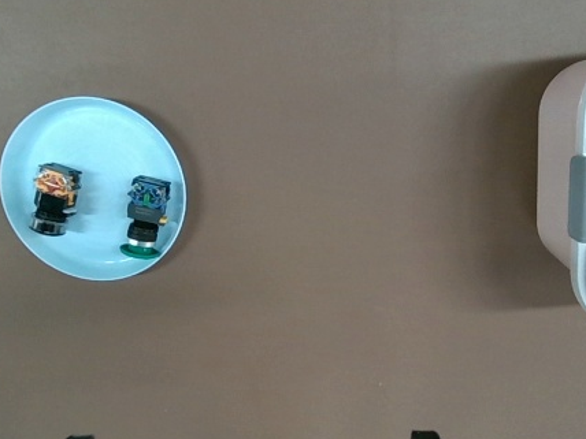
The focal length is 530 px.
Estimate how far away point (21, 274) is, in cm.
56.7
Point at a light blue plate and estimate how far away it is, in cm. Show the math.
Pixel: (99, 137)
Opposite edges: (0, 188), (185, 188)
Span in pixels = 185 - 0 = 185 px
True span ~ 18.3 cm
Depth = focal length * true span / span in pixels = 530 * 18.3 / 185 = 52.4 cm
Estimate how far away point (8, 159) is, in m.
0.516
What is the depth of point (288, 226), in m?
0.546
